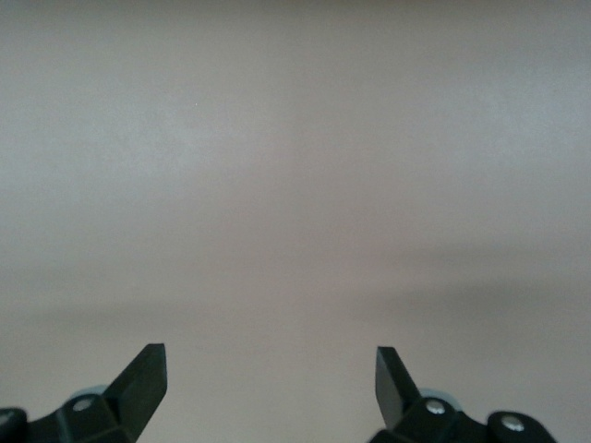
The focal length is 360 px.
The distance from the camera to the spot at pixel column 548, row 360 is 57.7 cm.
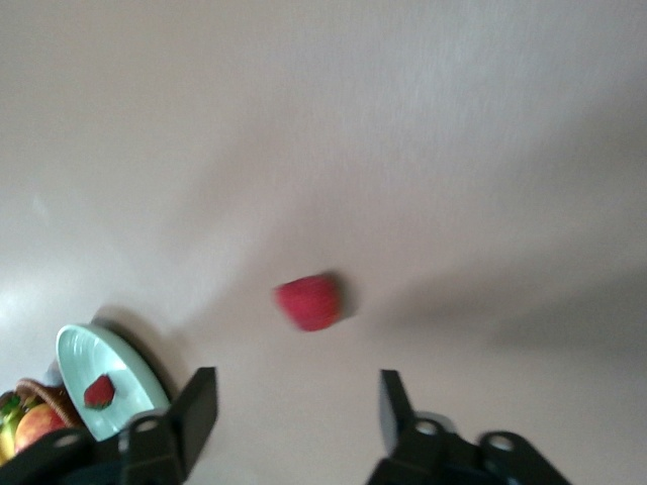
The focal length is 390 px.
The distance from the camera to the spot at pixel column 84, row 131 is 32.0 cm.
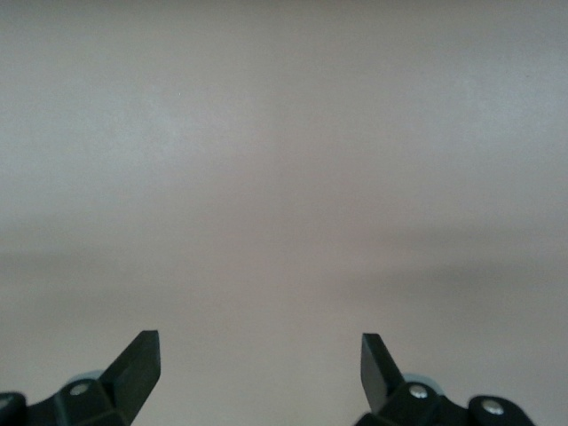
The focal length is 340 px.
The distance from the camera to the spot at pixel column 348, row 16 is 51.1 cm.
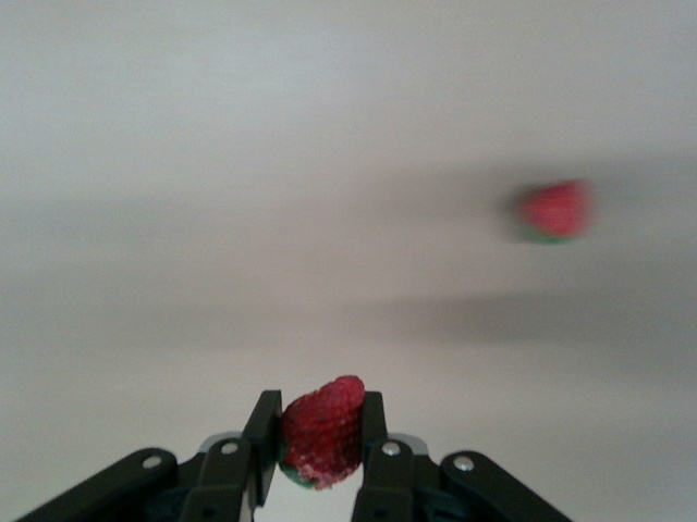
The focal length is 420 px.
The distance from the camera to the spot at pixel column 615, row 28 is 22.1 cm.
